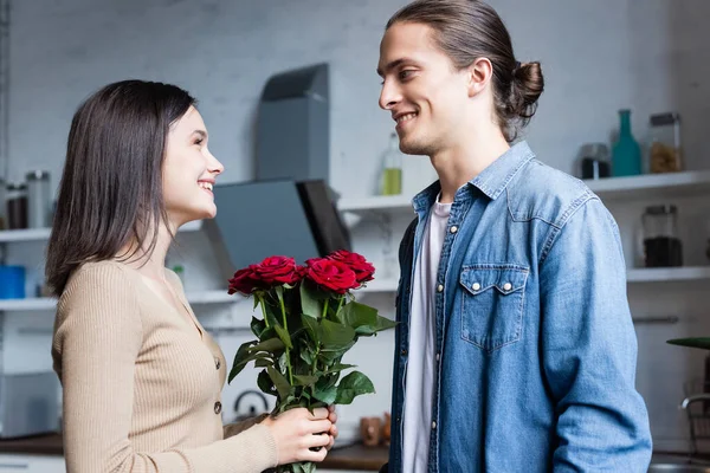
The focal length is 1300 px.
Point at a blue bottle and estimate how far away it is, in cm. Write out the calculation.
Pixel: (626, 149)
Opposite edges: (625, 110), (626, 175)
Apparent size = √((626 − 625)² + (175 − 110)²) = 65 px
Real size ≈ 24.1 cm
Depth = focal length × real size ÷ apparent size = 1300 × 24.1 ÷ 65 = 482.0 cm
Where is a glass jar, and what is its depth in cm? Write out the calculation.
Pixel: (662, 237)
Opposite edges: (659, 206), (664, 266)
Apparent size = √((664 − 659)² + (266 − 206)²) = 60 px
Real size ≈ 22.2 cm
Depth = focal length × real size ÷ apparent size = 1300 × 22.2 ÷ 60 = 481.0 cm
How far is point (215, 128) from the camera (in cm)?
579.0
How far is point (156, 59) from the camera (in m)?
5.966
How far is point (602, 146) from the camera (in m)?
4.897
